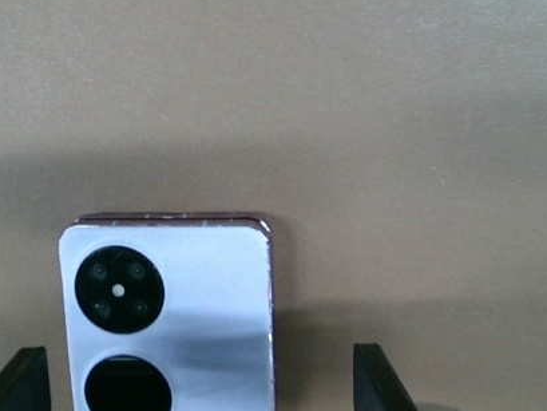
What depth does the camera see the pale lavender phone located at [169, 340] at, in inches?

6.7 in.

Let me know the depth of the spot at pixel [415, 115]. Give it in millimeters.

172 mm.

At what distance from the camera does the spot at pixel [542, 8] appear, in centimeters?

16.4 cm.

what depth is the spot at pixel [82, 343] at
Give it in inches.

6.7 in.

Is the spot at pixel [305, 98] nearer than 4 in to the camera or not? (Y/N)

N.

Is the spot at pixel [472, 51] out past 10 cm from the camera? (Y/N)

Y.

